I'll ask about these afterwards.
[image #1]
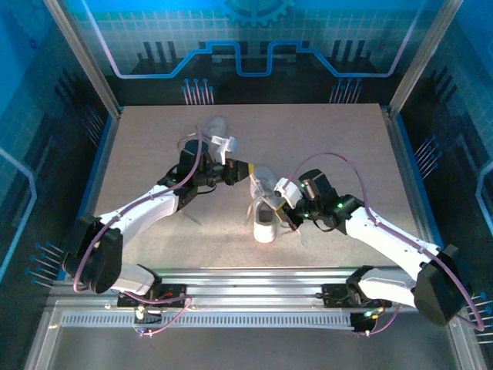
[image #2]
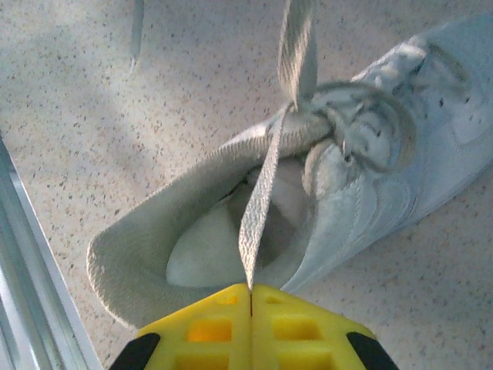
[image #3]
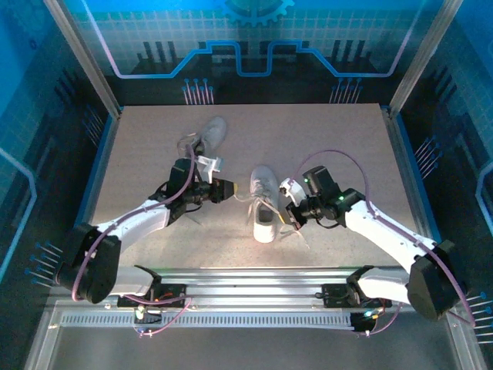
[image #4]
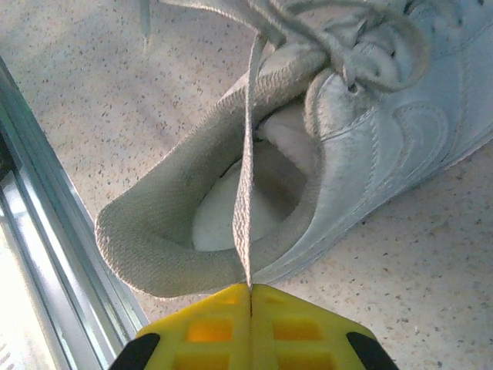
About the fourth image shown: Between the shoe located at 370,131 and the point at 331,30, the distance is 3.8cm.
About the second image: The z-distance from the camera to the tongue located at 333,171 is 11.9cm.
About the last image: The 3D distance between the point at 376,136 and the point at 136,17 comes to 28.7cm.
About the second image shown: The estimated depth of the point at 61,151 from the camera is 27.2cm.
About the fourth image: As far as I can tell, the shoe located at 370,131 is 10.9cm from the camera.
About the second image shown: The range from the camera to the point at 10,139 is 28.6cm.
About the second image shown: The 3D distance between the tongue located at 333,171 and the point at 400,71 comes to 7.0cm.
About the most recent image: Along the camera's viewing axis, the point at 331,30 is 10.3cm out.
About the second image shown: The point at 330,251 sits 13.3cm from the camera.
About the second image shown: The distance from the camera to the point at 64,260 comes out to 24.0cm.
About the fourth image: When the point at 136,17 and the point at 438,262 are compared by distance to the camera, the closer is the point at 438,262.
